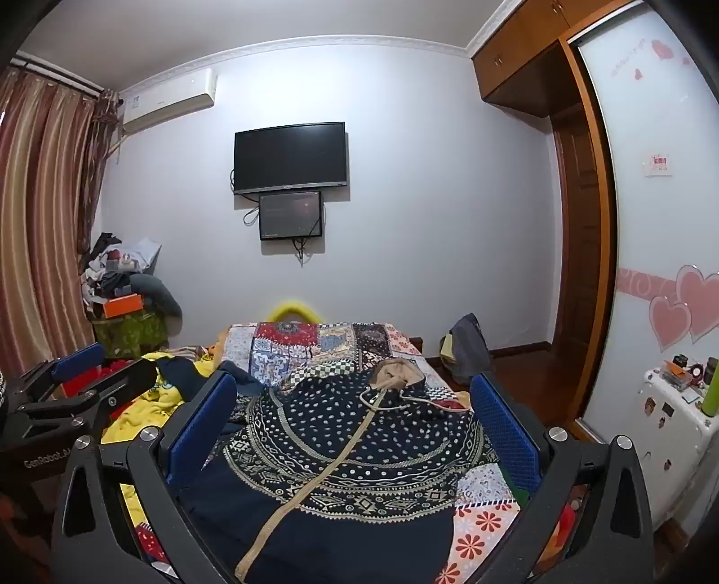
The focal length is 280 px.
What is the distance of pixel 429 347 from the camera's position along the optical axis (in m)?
1.920

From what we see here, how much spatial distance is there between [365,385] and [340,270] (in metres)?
1.148

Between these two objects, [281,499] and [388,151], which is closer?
[281,499]

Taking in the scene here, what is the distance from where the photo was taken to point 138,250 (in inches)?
60.76

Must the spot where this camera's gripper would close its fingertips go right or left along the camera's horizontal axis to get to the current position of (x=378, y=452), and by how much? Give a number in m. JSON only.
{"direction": "right", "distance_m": 0.051}

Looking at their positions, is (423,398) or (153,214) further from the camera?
(153,214)

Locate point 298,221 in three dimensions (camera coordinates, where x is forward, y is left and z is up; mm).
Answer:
(1626, 317, 464)

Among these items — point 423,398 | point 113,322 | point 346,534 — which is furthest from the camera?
point 113,322

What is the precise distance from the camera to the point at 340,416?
0.583 meters

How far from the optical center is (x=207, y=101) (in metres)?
1.434

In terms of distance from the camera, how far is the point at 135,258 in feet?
4.856

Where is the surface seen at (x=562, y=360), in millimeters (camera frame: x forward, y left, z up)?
(1717, -1727, -510)

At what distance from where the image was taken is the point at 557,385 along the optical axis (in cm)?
141.2

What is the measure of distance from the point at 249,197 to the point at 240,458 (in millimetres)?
1630

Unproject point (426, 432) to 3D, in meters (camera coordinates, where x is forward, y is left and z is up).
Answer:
(0.518, -0.160, -0.285)

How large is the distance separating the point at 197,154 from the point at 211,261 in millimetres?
804

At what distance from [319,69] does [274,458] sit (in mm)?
2184

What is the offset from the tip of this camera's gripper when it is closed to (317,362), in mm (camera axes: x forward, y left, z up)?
(756, 110, -178)

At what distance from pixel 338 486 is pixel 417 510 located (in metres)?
0.125

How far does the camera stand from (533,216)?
175.8cm

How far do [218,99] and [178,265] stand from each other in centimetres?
127.6

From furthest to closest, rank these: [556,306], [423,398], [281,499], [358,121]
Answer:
[556,306], [358,121], [423,398], [281,499]

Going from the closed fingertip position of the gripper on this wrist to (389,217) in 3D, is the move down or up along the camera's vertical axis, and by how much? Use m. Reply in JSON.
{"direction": "up", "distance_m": 0.553}

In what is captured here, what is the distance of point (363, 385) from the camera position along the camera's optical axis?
2.331 ft

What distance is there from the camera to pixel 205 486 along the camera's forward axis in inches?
12.51

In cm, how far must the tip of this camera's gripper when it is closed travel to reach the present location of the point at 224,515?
33.1

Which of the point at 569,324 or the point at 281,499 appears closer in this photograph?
the point at 281,499
